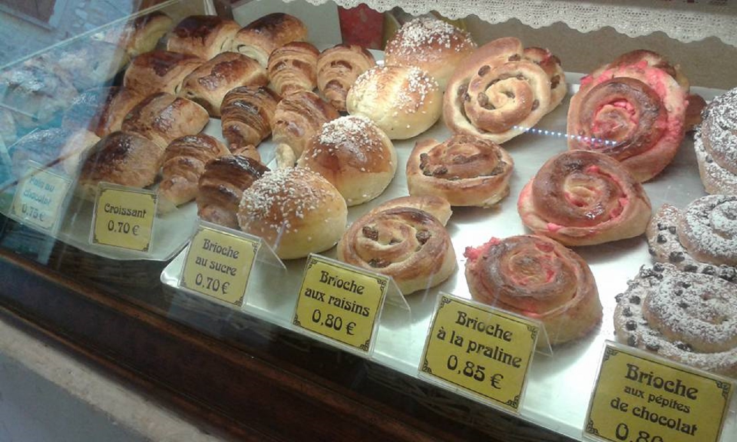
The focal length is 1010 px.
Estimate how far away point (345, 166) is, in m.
0.93
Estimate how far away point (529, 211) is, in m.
0.86
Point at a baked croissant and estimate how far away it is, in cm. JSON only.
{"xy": [225, 187], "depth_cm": 92.5}
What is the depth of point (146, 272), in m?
0.95
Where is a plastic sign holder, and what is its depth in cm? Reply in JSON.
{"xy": [479, 351], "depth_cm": 71.1}
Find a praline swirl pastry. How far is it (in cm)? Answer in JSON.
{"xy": [536, 283], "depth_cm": 77.3}
